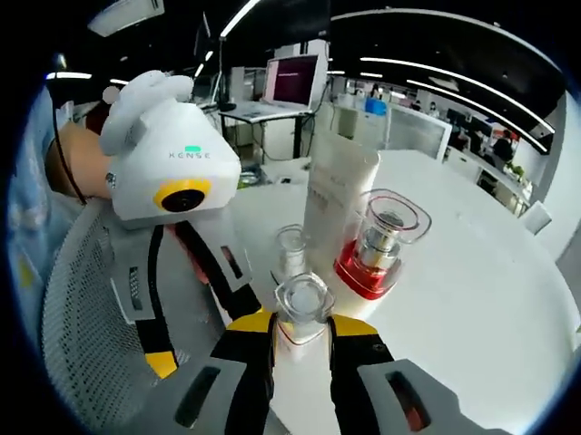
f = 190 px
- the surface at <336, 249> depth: 123 mm
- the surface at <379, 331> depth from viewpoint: 190 mm
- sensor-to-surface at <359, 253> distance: 102 mm
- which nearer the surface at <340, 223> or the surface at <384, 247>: the surface at <384, 247>
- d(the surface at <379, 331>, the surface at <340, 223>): 161 mm
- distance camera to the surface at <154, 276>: 92 mm
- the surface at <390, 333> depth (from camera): 187 mm
